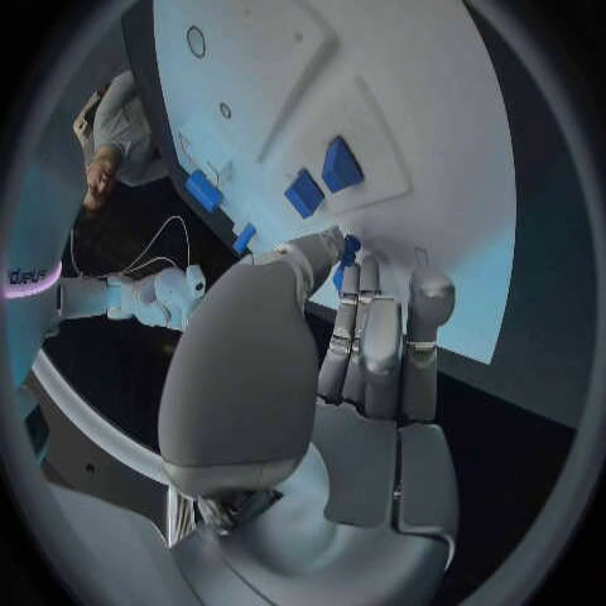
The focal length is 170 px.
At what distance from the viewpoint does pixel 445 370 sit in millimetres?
240

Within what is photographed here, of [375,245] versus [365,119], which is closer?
[365,119]

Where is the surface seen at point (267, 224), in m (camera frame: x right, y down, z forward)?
(-0.055, -0.090, 0.231)

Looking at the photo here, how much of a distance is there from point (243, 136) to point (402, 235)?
0.478 feet

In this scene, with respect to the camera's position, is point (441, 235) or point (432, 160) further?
point (441, 235)

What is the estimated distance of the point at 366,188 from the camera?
0.09m

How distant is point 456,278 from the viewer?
9.5 cm

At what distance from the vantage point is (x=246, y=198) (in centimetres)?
21.1

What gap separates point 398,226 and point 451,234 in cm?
3.6

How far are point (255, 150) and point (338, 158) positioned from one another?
0.310ft

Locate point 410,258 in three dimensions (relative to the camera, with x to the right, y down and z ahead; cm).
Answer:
(8.0, -2.8, 11.6)

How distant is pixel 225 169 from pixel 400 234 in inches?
7.61

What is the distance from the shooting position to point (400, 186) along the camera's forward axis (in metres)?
0.07

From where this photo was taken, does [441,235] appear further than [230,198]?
No

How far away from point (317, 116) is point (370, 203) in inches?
2.21

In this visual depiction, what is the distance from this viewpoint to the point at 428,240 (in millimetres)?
93

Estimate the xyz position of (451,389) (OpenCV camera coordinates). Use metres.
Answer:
(0.262, 0.124, 0.231)

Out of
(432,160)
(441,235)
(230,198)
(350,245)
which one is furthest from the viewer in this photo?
(230,198)

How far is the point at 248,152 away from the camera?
0.435 ft

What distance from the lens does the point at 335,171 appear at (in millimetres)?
74

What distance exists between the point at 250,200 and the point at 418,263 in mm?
203

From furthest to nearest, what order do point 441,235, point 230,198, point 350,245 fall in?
point 230,198
point 350,245
point 441,235

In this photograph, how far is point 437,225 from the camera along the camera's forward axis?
8.1 cm
